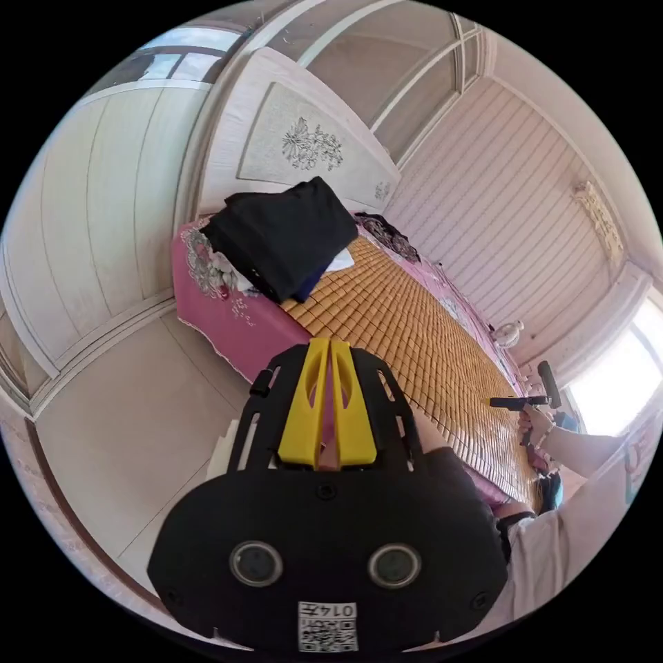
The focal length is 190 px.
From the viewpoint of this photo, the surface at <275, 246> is 36 cm away.
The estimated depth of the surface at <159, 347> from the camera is 68 cm.
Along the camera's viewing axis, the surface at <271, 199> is 37 cm out.
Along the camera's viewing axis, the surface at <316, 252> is 43 cm out.
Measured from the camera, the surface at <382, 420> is 7 cm away.
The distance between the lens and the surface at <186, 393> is 66 cm.
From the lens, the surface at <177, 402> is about 61 cm away.
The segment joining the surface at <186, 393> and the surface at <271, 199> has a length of 78 cm.
